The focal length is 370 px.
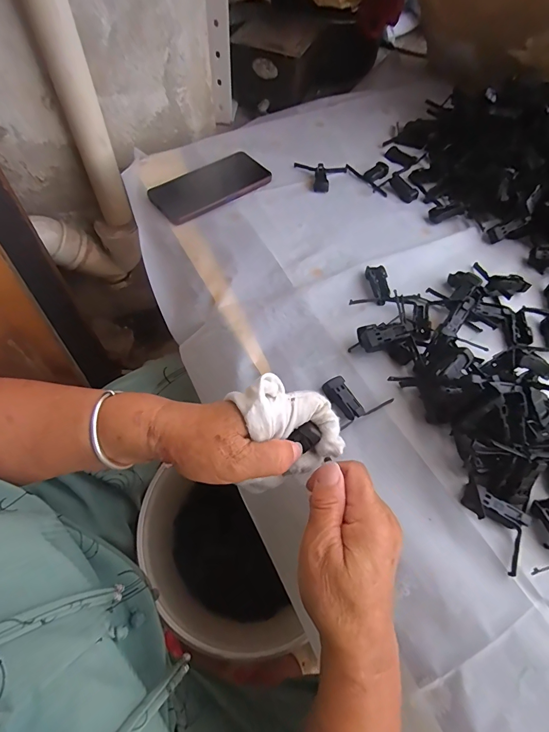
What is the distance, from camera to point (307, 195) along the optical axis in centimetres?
52.9

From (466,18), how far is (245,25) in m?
0.354

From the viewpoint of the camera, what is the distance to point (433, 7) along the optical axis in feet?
1.944

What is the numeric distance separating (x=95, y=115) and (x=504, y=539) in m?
0.690

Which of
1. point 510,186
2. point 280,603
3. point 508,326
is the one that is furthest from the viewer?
point 280,603

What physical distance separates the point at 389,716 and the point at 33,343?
2.374 ft

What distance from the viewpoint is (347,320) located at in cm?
41.3

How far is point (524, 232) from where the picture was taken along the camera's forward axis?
1.643ft

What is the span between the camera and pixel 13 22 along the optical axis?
1.495 ft

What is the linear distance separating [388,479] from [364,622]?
13.5cm

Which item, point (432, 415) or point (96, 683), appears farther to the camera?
point (432, 415)

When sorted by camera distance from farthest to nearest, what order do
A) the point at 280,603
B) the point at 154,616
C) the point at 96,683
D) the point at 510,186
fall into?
the point at 280,603 → the point at 510,186 → the point at 154,616 → the point at 96,683

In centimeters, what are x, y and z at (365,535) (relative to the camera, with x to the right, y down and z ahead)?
(5.5, 10.2, 22.3)

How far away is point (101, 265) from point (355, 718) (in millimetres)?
743

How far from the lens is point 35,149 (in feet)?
1.874

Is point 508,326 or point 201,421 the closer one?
point 201,421

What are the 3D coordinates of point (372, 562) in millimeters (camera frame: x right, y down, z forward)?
(57, 115, 217)

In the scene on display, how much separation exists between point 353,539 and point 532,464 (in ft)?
0.575

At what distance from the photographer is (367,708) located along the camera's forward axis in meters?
0.206

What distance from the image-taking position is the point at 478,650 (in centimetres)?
25.8

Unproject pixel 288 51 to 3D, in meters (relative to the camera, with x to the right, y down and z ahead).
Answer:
(0.023, -0.501, 0.593)

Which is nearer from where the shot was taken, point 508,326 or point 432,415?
point 432,415

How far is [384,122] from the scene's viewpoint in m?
0.636
